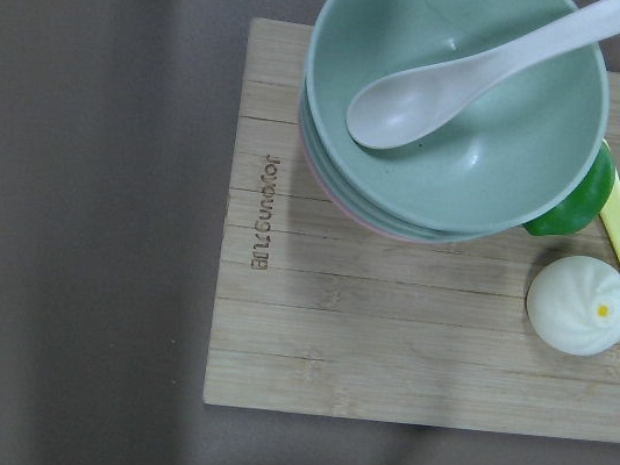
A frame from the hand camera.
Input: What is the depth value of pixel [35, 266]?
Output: 32.6 centimetres
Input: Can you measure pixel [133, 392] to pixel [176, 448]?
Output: 4.3 centimetres
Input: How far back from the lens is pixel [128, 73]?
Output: 33.3 centimetres
